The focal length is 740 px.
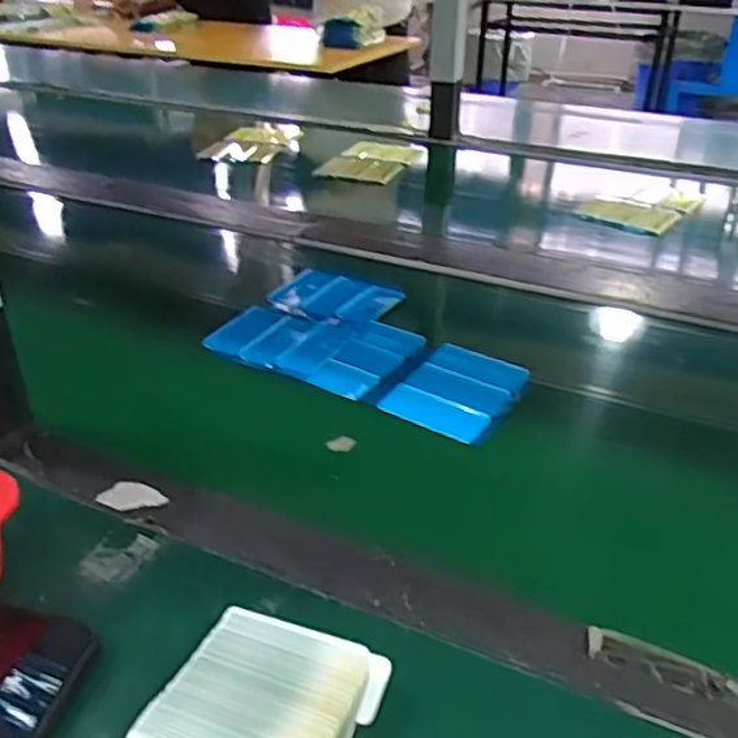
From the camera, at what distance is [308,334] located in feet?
2.272

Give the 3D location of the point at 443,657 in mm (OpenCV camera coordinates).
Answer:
(39, 151, 386)

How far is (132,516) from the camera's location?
18.75 inches

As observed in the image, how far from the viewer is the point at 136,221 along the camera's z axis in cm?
137.0

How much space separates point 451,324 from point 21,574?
1.221 m

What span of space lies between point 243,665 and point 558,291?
123.8 centimetres

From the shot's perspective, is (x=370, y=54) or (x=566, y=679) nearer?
(x=566, y=679)

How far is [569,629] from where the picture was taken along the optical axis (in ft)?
1.348

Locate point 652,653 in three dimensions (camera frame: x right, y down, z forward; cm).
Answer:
(15.0, 15.1, 39.1)

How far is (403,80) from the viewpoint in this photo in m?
2.642

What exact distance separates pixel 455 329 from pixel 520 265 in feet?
0.713

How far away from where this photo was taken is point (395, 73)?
8.788ft

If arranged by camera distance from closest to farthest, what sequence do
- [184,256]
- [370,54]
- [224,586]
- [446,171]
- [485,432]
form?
[224,586] < [485,432] < [446,171] < [184,256] < [370,54]

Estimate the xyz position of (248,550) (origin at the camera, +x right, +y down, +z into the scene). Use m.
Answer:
(-0.074, 0.111, 0.451)

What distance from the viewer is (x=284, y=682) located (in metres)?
0.353

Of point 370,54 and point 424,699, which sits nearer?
point 424,699

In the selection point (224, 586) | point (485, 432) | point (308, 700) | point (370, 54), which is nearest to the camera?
point (308, 700)

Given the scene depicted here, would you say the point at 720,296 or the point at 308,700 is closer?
the point at 308,700

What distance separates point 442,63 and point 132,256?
0.670 m

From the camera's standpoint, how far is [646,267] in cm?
135.4

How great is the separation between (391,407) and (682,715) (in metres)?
0.301

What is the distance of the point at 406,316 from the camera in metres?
1.520

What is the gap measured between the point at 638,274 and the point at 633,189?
0.517 metres
